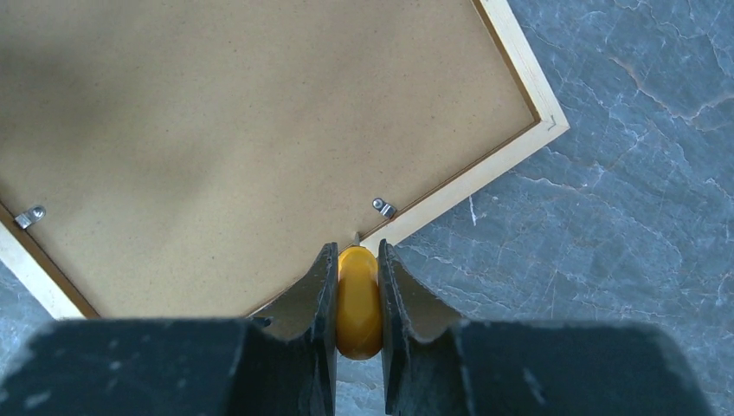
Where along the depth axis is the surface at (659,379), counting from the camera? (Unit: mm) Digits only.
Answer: 32
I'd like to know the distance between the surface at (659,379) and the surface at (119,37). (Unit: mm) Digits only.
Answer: 275
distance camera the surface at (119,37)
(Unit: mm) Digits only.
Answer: 216
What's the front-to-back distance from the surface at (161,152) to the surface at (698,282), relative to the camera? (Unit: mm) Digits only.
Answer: 66
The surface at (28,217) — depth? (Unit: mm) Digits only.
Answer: 226
